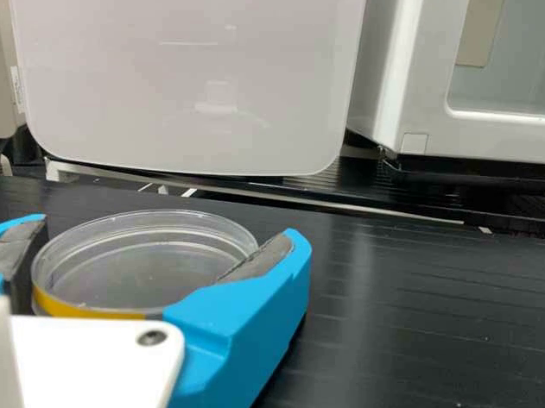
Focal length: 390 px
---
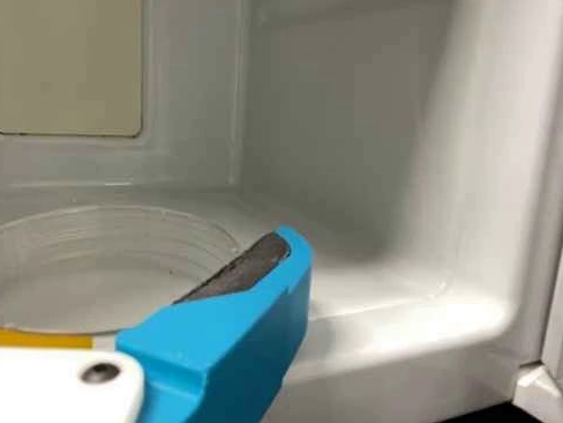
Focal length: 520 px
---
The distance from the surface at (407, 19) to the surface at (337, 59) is 0.06 metres.
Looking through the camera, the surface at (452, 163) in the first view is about 0.32 metres away.
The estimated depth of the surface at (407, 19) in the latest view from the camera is 0.25 metres.
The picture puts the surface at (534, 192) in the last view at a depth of 0.19 metres.
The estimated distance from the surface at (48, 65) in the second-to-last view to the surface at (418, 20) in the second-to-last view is 0.29 metres.
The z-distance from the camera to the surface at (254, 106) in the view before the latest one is 0.33 metres.
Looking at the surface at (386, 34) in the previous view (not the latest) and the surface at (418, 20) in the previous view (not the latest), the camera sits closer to the surface at (418, 20) in the previous view (not the latest).
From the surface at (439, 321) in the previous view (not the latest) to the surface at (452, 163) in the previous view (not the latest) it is 0.19 metres.
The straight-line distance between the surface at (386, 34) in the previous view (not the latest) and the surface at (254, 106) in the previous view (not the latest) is 0.13 metres.
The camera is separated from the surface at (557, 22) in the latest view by 0.18 metres.
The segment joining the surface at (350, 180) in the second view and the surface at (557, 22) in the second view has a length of 0.14 metres.
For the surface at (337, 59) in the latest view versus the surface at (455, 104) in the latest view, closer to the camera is the surface at (455, 104) in the latest view.
